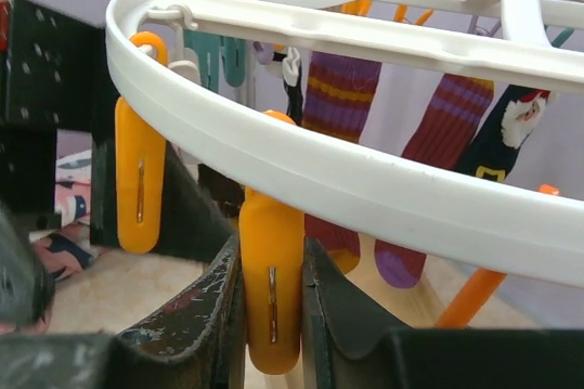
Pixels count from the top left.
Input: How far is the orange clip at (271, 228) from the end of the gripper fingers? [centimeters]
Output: 4.3 centimeters.
